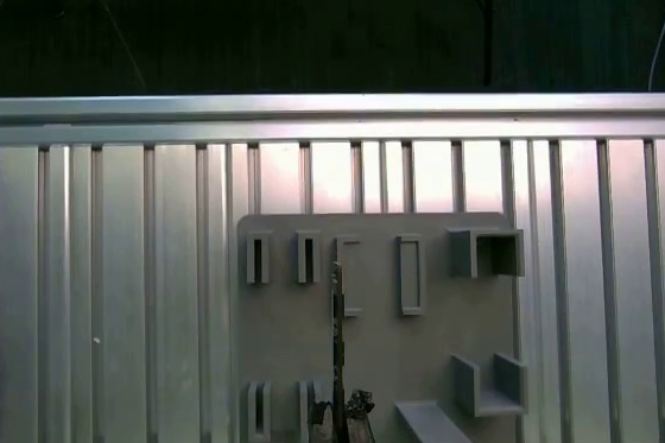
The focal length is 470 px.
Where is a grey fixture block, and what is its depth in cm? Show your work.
Position in the image: (502, 398)
Opposite edges: (454, 386), (525, 384)
Span in the image = √((525 - 454)² + (386 - 384)²) = 71 px
Real span ≈ 4.9 cm
Depth = focal length × real span / span in the image = 470 × 4.9 / 71 = 32.4 cm
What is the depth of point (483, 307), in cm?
35.6
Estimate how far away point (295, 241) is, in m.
0.351
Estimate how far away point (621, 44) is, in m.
1.234
